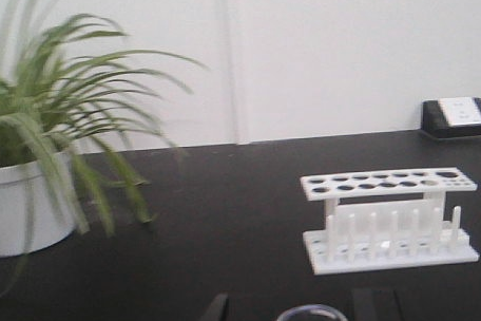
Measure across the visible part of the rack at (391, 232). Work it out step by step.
True span ~ 13.7 cm
Edge pixels: (387, 170), (394, 268)
Apparent span = sqrt((394 - 387)**2 + (268 - 170)**2) = 98 px
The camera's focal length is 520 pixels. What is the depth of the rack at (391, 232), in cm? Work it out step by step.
Distance from the camera = focal length * true span / apparent span = 520 * 13.7 / 98 = 72.7 cm
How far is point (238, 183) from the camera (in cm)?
94.7
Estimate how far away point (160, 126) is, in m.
1.109
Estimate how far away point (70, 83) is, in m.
0.689
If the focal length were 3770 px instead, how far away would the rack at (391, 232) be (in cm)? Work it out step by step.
Distance from the camera = focal length * true span / apparent span = 3770 * 13.7 / 98 = 527.0 cm
